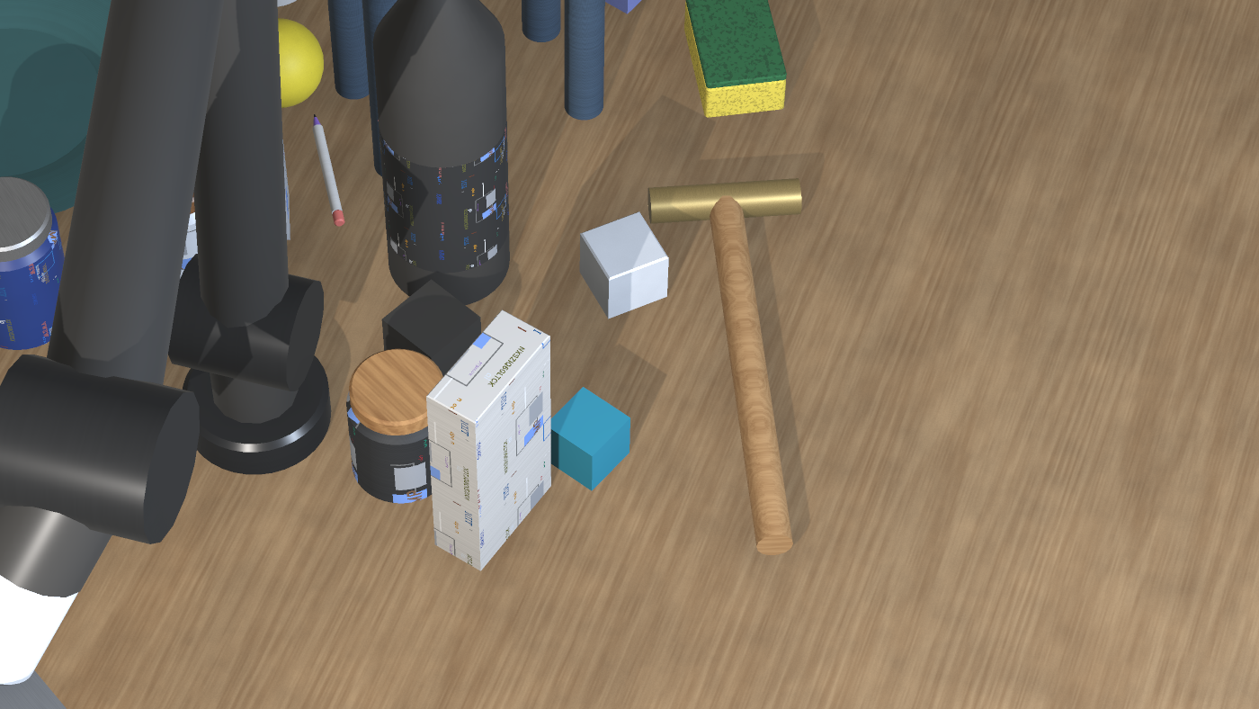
Hey, which is nearer the camera, the pen at pixel (327, 173) or the point at (155, 394)? The point at (155, 394)
Please report the distance between the lens and the hammer at pixel (743, 328). Measure in metres. Roughly is fine. Approximately 2.3 m
For this image, is the block at pixel (589, 438) less than 1 m away from the camera? Answer yes or no. No
What's the depth to the point at (283, 318)? Measure in metres. Roughly is fine. Approximately 2.1 m
Report the point-to-point distance between the pen at pixel (327, 173) and the block at pixel (589, 438). Measure in metres. Roughly is fine. Approximately 0.3 m
